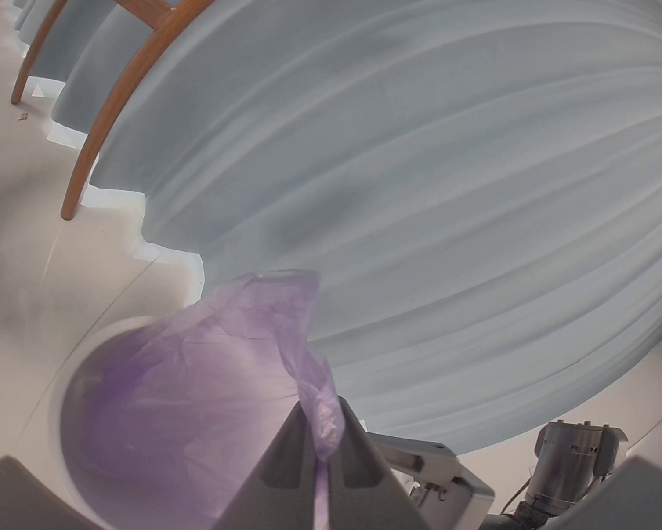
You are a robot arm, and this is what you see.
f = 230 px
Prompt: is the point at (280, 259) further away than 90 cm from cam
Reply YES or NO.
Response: NO

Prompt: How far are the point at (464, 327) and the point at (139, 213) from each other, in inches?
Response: The distance is about 33.3 in.

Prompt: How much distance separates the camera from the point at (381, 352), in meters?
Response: It's roughly 0.594 m from the lens.

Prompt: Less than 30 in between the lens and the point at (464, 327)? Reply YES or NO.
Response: YES

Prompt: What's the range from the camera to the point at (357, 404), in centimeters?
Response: It's about 74.8 cm away.

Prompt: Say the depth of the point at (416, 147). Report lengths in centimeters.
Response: About 36.0 cm from the camera.

